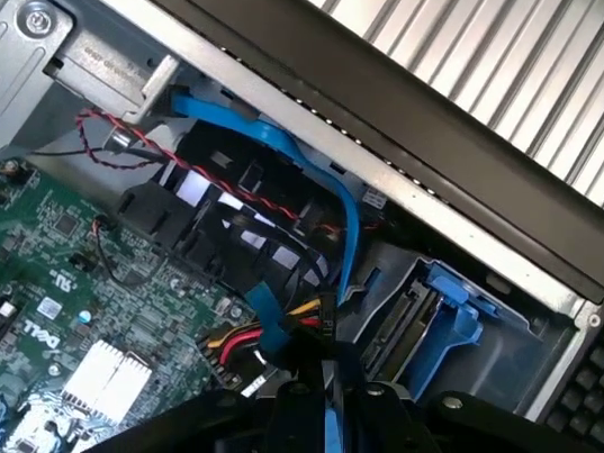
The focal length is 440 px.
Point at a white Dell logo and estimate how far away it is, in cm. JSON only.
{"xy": [34, 329], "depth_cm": 30.2}
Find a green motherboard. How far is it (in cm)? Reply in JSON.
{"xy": [15, 230], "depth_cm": 30.2}
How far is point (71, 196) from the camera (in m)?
0.306
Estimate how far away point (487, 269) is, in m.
0.177
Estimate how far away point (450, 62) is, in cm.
36.0
